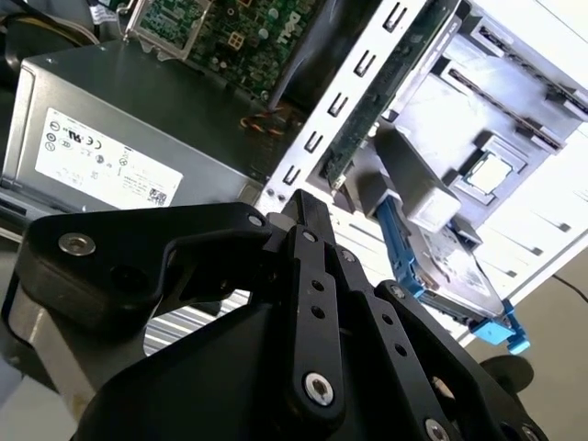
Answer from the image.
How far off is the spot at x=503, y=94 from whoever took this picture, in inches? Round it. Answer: 13 inches
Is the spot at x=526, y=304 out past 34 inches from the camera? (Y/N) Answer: Y
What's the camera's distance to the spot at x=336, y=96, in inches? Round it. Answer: 7 inches
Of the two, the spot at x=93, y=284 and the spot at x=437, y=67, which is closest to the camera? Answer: the spot at x=93, y=284
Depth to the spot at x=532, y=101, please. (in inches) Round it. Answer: 13 inches
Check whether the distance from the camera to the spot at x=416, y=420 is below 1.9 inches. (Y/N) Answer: N
